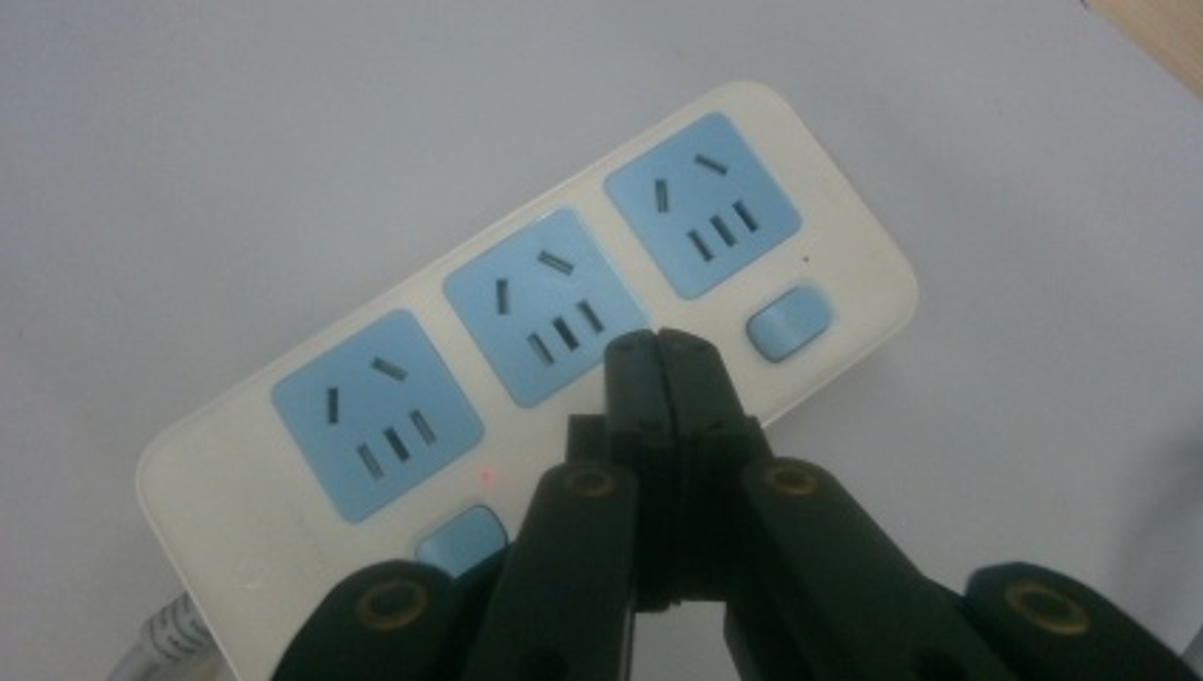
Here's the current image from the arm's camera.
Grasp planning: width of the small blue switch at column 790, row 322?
0.011 m.
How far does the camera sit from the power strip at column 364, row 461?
0.128 m.
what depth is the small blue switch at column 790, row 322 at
0.135 m.
